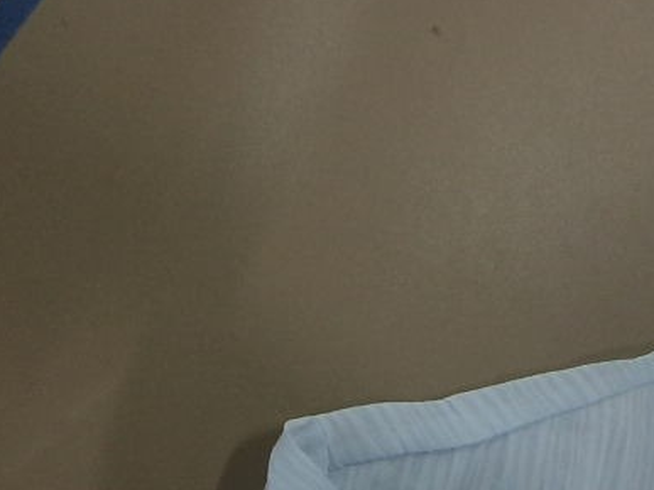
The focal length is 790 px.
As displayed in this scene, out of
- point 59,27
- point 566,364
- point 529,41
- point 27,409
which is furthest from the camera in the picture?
point 529,41

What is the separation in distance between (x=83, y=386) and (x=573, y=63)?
21.5 centimetres

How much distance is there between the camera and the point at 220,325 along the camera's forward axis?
23.3 centimetres

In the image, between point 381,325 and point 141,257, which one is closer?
point 141,257

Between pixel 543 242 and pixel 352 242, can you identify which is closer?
pixel 352 242

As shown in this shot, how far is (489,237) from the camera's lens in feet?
0.895

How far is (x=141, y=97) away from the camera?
0.786ft

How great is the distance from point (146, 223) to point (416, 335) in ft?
0.302

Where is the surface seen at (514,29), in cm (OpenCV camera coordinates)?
(7.2, -8.3, 29.8)

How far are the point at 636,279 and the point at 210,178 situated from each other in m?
0.161

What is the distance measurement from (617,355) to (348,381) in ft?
0.336

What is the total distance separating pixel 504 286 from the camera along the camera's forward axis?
27.0 centimetres

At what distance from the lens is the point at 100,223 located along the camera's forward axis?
0.745ft

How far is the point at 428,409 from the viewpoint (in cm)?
24.9

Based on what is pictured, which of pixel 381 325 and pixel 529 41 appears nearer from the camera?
pixel 381 325

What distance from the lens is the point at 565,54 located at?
0.998 ft

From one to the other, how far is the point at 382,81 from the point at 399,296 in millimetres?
75

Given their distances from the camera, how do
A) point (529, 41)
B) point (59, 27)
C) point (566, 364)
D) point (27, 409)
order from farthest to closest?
point (529, 41)
point (566, 364)
point (59, 27)
point (27, 409)

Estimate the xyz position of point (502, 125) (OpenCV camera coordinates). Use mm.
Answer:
(64, -44, 286)

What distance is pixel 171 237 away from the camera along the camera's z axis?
0.233m

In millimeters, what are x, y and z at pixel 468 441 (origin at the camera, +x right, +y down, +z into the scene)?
(45, 62, 252)

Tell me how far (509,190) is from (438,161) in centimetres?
2.9

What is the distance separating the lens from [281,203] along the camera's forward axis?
24.8 centimetres
